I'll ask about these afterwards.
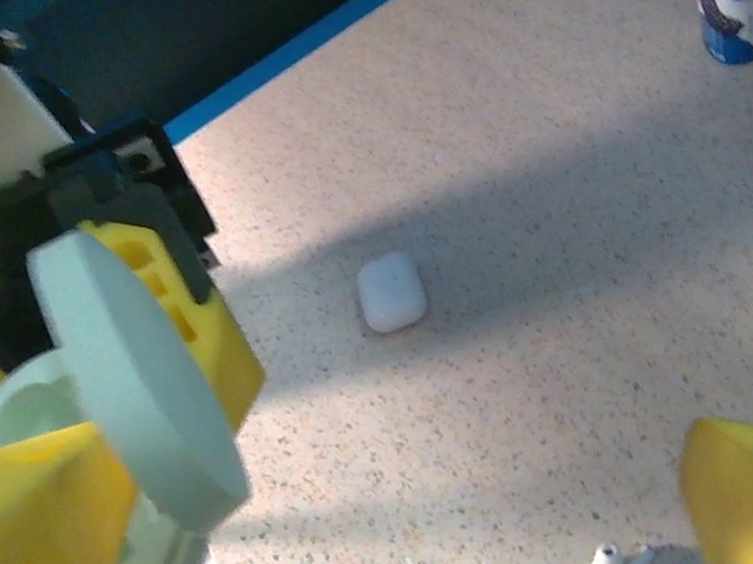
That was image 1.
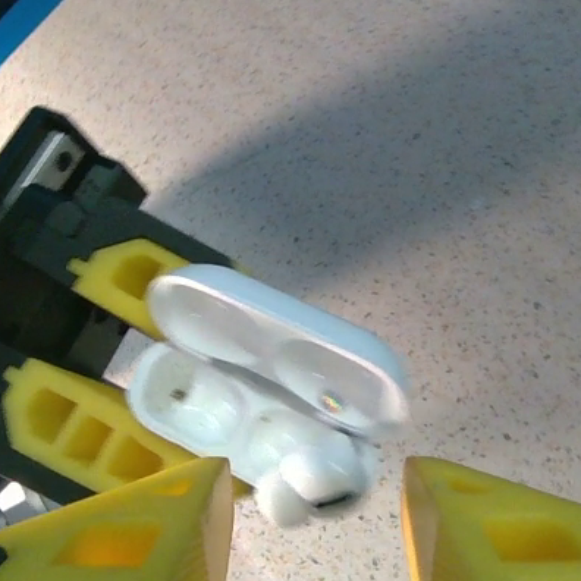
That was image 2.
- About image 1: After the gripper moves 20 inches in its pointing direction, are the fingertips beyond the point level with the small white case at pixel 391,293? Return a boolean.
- true
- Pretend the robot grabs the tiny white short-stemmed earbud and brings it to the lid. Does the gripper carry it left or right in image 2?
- left
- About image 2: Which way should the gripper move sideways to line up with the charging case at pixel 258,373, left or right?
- left
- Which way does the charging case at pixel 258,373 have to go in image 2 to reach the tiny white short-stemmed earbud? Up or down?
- down
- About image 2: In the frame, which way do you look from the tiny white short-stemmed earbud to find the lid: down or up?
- up
